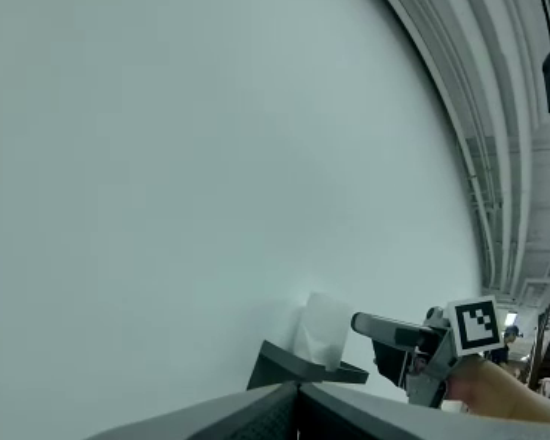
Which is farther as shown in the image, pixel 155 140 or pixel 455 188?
pixel 455 188

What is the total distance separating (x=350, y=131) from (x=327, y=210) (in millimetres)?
210

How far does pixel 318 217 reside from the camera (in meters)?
0.390

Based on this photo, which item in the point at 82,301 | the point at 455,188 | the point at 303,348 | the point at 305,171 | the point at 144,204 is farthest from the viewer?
the point at 455,188

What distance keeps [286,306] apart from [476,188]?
72.09 inches

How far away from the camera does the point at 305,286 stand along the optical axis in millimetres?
350

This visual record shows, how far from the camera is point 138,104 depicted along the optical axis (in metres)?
0.239

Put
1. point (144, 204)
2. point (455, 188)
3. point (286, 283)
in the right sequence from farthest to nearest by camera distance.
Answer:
point (455, 188), point (286, 283), point (144, 204)

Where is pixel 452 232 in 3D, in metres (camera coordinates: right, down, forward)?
(0.978, 0.023, 1.046)

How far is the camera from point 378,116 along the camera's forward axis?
59.1 centimetres

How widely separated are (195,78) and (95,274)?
26.7 centimetres

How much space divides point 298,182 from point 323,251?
12.7cm

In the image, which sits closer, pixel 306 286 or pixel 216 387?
pixel 216 387

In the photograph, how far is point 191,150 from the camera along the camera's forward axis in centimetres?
27.1

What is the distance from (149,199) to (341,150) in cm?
36.6

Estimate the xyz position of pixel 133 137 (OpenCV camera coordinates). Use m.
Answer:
(-0.155, -0.097, 0.232)

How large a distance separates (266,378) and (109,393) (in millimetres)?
211

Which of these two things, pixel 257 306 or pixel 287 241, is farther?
pixel 287 241

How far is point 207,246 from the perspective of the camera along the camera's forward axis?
0.870 ft

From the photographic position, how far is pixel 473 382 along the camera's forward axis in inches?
6.59

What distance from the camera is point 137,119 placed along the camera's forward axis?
236 millimetres

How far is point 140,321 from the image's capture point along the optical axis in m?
0.204

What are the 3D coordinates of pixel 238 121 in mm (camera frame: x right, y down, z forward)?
(-51, -140, 318)
